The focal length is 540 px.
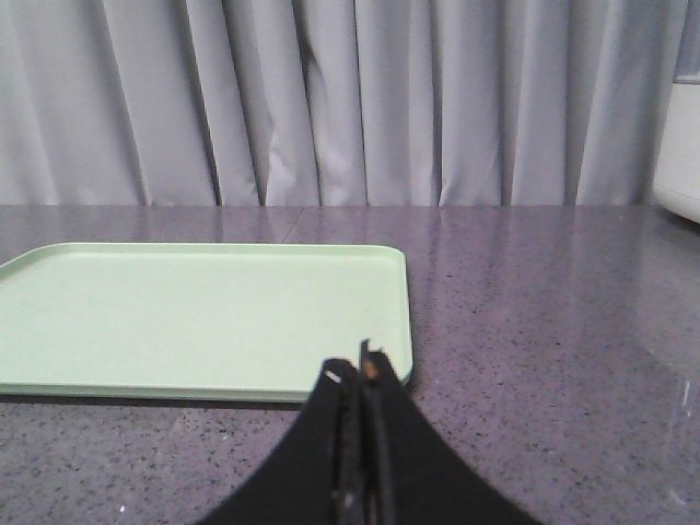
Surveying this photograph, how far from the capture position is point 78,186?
79.4cm

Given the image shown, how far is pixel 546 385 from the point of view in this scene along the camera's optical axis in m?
0.325

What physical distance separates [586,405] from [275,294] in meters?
0.251

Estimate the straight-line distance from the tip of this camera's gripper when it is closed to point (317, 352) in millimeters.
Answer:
248

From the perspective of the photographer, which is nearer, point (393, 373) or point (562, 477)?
point (393, 373)

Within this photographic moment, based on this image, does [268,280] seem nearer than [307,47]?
Yes

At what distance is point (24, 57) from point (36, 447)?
639 millimetres

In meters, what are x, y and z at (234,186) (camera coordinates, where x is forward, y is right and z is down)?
(0.778, -0.162, -0.091)

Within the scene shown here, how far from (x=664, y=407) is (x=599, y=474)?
0.077 meters

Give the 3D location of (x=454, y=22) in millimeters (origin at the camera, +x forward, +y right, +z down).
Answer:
(667, 133, -280)

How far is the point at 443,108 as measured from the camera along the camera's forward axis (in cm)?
71.5

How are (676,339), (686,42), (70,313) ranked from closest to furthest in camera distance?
(676,339)
(70,313)
(686,42)

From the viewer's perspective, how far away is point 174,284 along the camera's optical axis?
1.572 ft

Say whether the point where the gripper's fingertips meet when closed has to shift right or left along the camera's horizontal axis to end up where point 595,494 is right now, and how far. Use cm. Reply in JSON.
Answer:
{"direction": "right", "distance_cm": 10.8}

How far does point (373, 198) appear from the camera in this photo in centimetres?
76.6

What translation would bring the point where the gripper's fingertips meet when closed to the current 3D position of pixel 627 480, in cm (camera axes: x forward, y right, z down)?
(13.3, 12.6, 7.4)

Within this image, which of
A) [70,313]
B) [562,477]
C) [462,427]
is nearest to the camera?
[562,477]

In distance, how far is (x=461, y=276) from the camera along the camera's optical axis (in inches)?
19.61

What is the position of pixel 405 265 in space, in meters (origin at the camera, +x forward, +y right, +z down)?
(0.498, 0.054, 0.014)

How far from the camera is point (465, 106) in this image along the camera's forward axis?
2.310ft

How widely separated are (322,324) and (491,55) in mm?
458

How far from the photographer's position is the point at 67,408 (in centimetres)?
31.2

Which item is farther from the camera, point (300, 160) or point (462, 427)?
point (300, 160)

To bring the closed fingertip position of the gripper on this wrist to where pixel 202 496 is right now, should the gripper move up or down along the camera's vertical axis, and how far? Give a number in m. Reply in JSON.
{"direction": "down", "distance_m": 0.079}

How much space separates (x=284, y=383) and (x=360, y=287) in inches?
6.32

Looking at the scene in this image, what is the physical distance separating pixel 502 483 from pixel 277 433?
0.115 meters

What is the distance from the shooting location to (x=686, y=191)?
60.0 centimetres
